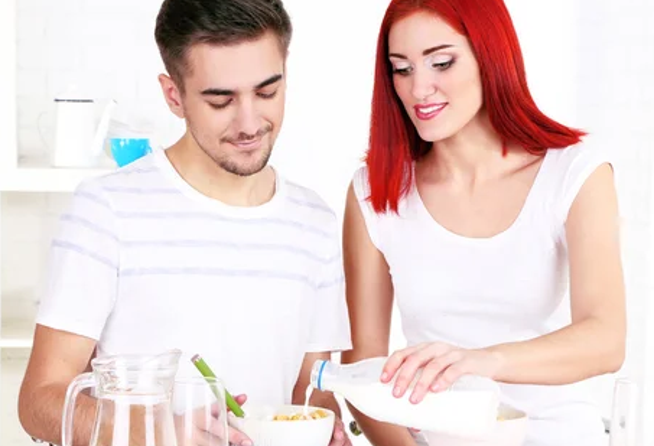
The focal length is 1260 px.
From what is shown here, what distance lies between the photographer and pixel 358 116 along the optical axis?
4091mm

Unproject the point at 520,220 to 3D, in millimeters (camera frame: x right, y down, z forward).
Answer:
(347, -5, 2273)

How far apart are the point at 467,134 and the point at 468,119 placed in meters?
0.09

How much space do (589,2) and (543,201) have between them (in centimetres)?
204

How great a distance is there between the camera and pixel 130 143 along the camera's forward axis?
3584 mm

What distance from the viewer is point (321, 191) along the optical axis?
4067 mm

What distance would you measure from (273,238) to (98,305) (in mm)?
325

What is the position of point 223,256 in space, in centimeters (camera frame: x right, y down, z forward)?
(-17, 6, 211)

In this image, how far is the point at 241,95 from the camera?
203 centimetres

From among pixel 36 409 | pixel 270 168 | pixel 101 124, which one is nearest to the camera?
pixel 36 409

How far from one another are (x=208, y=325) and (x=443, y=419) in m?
0.53

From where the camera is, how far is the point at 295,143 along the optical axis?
4.07 m

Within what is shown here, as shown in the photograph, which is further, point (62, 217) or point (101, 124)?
point (101, 124)

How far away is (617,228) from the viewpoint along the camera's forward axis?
2245mm

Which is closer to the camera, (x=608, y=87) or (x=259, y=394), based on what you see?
(x=259, y=394)

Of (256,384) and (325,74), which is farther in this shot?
(325,74)

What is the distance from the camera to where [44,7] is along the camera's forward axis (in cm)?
387

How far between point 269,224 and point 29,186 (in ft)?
5.42

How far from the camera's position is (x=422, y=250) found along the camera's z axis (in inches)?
91.4

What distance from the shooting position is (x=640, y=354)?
378 cm

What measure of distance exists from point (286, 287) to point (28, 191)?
187 cm

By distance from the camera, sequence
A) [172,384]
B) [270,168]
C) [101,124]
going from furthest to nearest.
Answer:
[101,124], [270,168], [172,384]

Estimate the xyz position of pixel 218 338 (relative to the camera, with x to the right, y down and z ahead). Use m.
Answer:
(-0.18, 0.19, 2.09)
